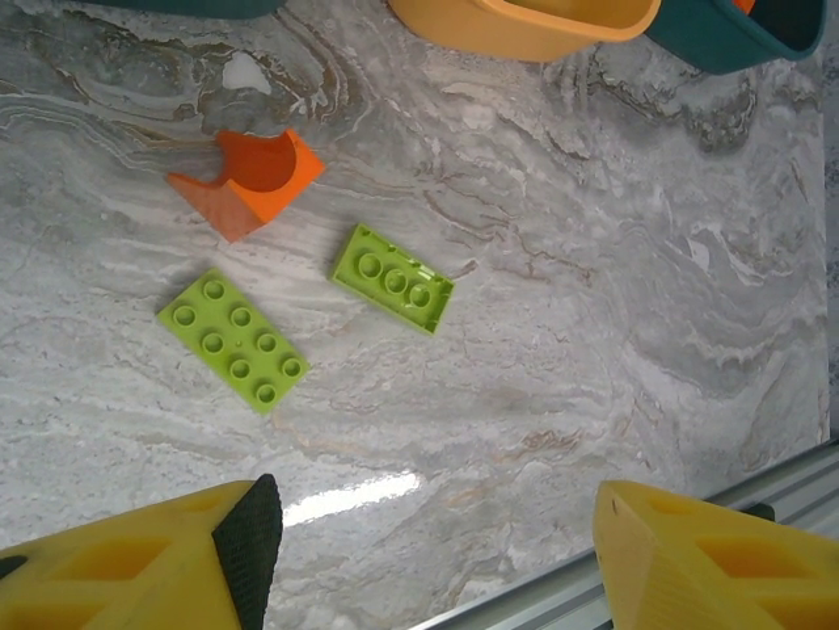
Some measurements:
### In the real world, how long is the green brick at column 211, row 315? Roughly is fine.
about 6 cm

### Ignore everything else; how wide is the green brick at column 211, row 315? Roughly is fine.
about 3 cm

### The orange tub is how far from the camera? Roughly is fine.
about 26 cm

